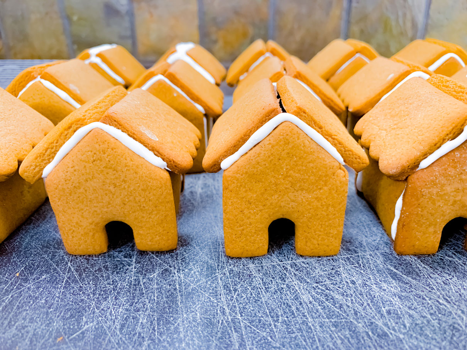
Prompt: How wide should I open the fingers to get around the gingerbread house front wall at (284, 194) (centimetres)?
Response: 5.2 centimetres

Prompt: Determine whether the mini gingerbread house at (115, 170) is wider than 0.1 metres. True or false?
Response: false

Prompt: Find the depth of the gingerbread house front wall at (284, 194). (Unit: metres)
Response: 0.195 metres

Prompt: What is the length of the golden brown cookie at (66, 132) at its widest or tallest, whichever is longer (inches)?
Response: 2.2 inches

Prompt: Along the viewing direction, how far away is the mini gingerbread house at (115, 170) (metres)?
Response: 0.194 metres

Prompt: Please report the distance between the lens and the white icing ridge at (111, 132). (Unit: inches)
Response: 7.5 inches

